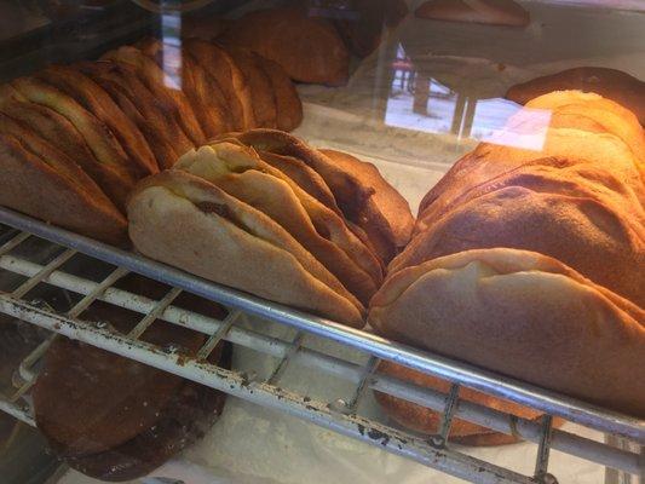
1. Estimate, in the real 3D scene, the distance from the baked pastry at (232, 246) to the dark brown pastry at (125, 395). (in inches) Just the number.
5
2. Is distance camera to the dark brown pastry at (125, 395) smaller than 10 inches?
No.
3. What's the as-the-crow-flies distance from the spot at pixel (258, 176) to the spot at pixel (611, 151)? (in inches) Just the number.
8
